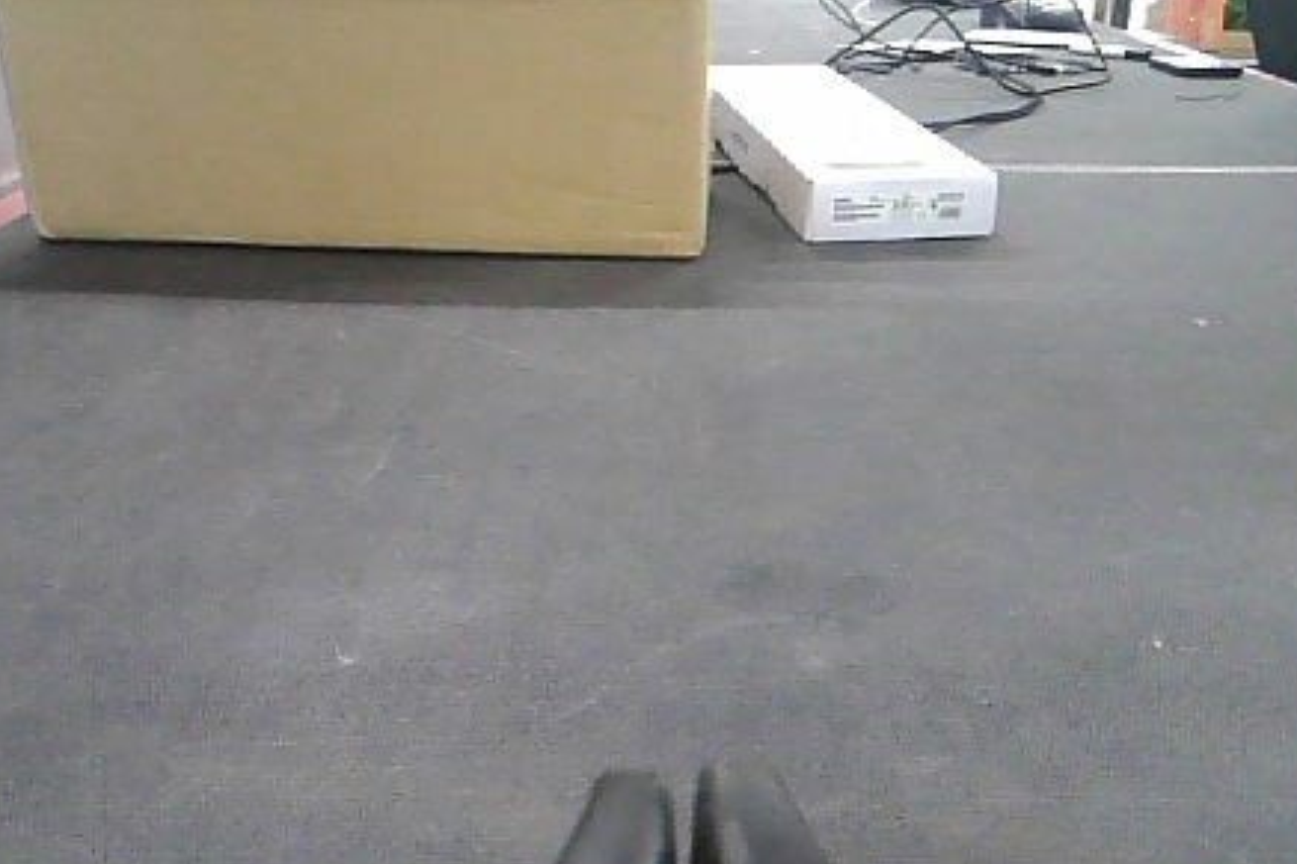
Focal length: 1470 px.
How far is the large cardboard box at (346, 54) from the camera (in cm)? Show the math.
Real size ≈ 45.1 cm
Endpoints: (1, 54), (707, 54)
Size in the image = 707 - 1 = 706 px
Distance = focal length * real size / size in the image = 1470 * 45.1 / 706 = 93.9 cm
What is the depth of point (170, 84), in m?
0.953
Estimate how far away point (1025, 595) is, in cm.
54.3
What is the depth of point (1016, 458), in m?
0.668
